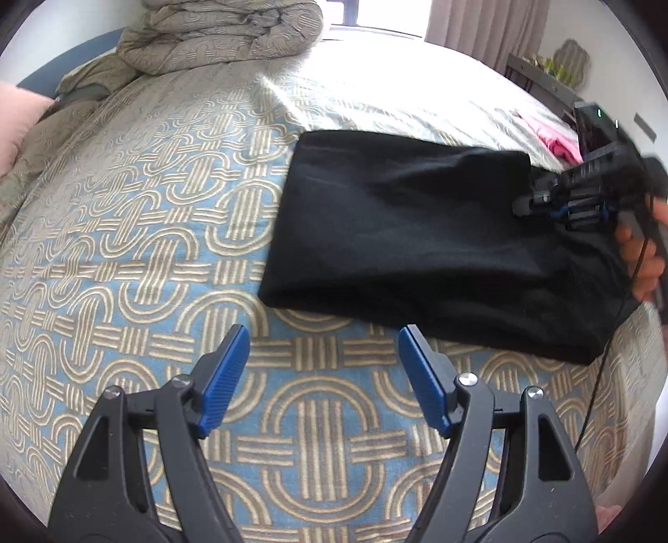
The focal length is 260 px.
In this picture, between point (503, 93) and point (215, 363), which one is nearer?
point (215, 363)

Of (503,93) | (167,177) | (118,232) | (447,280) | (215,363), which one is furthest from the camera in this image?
(503,93)

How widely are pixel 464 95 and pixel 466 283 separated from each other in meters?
0.49

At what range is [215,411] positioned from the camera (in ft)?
0.22

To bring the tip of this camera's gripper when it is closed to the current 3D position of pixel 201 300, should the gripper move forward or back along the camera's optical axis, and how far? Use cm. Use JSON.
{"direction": "forward", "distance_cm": 2.8}

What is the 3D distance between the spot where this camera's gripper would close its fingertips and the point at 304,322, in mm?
25

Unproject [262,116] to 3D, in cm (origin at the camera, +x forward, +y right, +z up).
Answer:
(28.9, -8.1, 19.7)

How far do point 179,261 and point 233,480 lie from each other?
0.15 m

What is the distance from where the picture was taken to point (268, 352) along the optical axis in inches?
5.55

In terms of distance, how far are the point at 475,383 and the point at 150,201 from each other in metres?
0.28

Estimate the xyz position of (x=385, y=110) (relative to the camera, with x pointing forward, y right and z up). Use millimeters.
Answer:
(309, 86, 223)

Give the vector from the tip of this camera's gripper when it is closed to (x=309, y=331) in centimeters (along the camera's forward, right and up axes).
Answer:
(1.9, -0.8, -0.3)

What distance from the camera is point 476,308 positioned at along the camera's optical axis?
14.0cm

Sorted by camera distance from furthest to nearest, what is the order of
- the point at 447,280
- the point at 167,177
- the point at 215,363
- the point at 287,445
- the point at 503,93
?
1. the point at 503,93
2. the point at 167,177
3. the point at 447,280
4. the point at 287,445
5. the point at 215,363

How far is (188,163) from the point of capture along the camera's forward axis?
0.24m

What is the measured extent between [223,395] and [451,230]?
173mm

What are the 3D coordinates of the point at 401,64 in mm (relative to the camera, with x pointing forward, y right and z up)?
(484, 197, 517)

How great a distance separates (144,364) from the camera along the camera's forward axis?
12.8 cm

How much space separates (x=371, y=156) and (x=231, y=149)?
155 millimetres

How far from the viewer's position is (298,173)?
20.8cm

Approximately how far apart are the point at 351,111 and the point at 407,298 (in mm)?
270

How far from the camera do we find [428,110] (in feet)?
1.06

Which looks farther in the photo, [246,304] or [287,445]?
[246,304]

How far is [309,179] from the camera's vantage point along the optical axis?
0.20m

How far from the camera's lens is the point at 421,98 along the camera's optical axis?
349mm

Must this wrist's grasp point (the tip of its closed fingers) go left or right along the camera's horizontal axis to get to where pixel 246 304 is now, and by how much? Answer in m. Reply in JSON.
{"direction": "left", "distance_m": 0.049}
